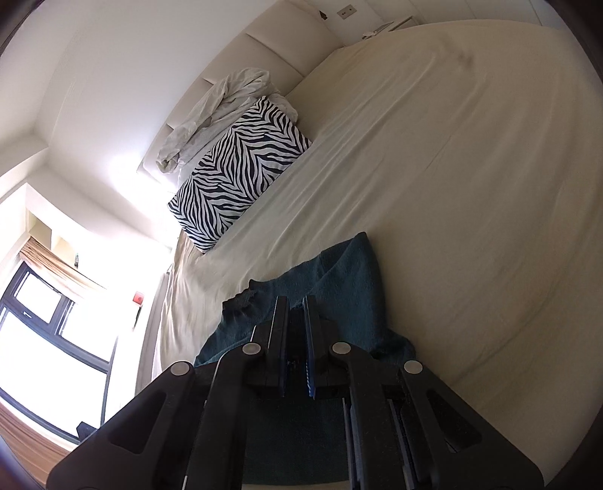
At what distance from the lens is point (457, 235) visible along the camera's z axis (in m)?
0.21

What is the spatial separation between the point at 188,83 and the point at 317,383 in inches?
75.98

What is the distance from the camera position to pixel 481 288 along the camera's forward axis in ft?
0.54

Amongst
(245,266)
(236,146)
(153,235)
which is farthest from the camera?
(153,235)

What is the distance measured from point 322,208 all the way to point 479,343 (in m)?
0.34

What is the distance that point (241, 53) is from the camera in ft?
3.78

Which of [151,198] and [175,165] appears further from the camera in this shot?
[151,198]

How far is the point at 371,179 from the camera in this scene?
13.99 inches

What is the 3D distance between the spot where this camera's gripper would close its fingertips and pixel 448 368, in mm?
161

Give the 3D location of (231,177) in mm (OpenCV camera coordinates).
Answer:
(-207, -223, 733)

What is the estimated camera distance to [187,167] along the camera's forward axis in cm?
87.5

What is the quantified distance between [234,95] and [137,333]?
197.4 cm

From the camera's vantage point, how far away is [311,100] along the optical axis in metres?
0.84

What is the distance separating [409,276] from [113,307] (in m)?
2.94

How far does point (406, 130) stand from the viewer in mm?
337

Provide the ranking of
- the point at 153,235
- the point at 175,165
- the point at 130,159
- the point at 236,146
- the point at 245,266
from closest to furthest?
the point at 245,266, the point at 236,146, the point at 175,165, the point at 130,159, the point at 153,235

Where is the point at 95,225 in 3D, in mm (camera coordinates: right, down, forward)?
(-1949, -190, 1662)

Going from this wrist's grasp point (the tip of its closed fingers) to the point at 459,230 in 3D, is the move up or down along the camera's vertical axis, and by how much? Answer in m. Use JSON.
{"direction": "up", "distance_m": 0.052}

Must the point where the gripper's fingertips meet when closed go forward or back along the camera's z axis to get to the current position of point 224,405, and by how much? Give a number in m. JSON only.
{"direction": "back", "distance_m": 0.077}

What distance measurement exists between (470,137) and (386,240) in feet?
0.66

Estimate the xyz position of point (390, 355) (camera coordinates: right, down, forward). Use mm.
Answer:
(93, 107, 192)

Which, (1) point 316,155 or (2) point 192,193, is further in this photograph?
(2) point 192,193

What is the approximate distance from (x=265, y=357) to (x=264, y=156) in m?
0.69

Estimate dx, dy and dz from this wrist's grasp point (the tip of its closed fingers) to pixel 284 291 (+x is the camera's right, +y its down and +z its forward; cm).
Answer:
(-1.7, 4.0, 24.2)

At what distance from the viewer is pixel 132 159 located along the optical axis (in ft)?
5.24

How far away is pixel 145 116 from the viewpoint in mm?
1396

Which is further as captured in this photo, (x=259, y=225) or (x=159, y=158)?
(x=159, y=158)
